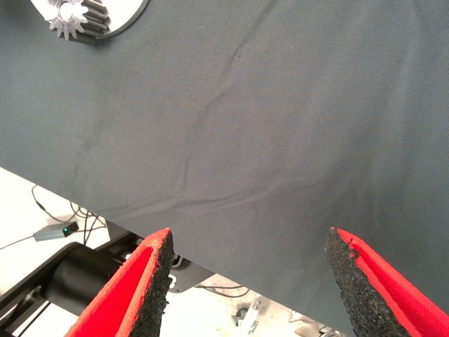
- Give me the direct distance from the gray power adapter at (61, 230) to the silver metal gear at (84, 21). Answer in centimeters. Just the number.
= 155.3
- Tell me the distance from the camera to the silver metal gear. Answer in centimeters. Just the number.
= 21.8
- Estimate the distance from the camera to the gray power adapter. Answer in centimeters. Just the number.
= 147.7
